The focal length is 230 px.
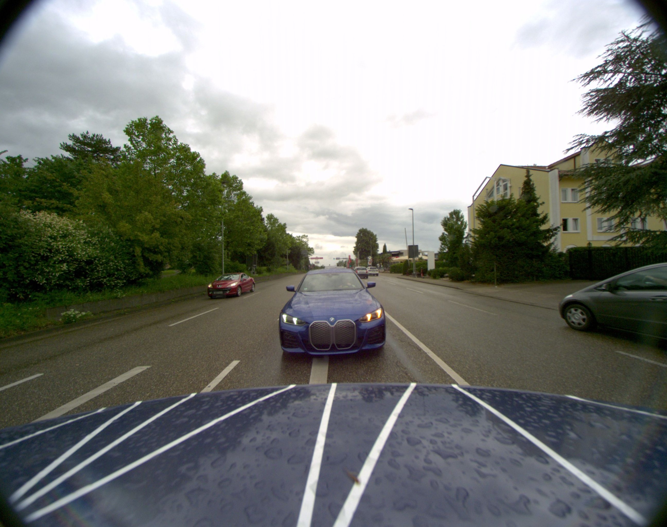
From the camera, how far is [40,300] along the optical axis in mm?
7495

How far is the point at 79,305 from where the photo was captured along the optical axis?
818cm

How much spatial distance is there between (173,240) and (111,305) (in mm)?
4609

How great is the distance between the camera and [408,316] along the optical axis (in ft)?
24.4

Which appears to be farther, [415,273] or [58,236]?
[415,273]

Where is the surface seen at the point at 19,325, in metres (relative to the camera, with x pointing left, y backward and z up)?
(8.75, -6.51, -1.64)

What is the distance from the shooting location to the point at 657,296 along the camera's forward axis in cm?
407

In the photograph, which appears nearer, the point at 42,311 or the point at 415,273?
the point at 42,311

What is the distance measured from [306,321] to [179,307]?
1025 centimetres

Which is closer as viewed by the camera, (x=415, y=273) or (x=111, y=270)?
(x=111, y=270)

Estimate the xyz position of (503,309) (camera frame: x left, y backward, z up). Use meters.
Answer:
(-6.25, -8.67, -1.60)

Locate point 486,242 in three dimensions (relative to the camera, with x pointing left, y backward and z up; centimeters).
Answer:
(-973, -1502, 149)

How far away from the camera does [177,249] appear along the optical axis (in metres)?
12.4

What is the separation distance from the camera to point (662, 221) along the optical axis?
6.66 metres

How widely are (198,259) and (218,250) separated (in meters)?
1.80

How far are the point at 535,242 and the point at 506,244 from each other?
6.75 ft

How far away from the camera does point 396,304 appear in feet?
32.0

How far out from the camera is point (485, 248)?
1562cm

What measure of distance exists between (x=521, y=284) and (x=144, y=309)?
68.9ft

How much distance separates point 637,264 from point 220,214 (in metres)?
28.0

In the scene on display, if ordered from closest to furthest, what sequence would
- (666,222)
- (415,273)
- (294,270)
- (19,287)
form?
(666,222)
(19,287)
(415,273)
(294,270)

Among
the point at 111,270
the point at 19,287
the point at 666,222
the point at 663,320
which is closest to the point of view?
the point at 663,320

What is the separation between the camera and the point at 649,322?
4.08 metres
